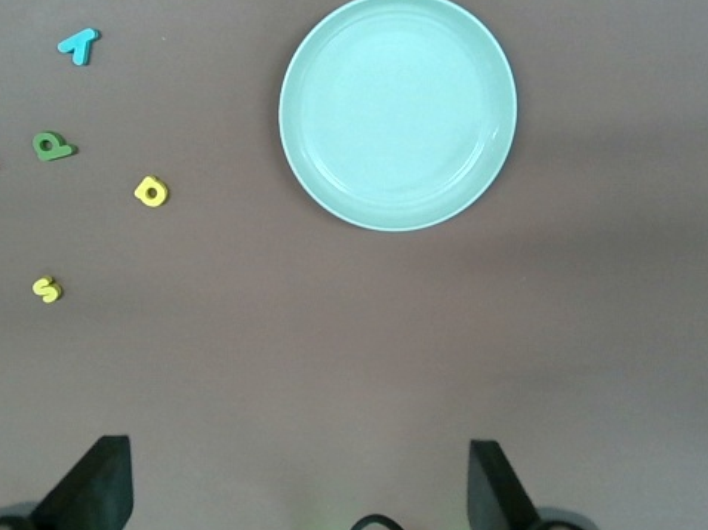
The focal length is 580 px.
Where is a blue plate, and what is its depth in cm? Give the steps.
Pixel: (400, 96)
Edges: (280, 111), (516, 111)
Size in pixels = 516 - 280 = 236 px
Real size ≈ 19.6 cm
Depth = focal length × real size / size in pixels = 580 × 19.6 / 236 = 48.2 cm
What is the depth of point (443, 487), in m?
0.646
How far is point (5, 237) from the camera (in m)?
0.547
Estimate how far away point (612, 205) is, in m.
0.527
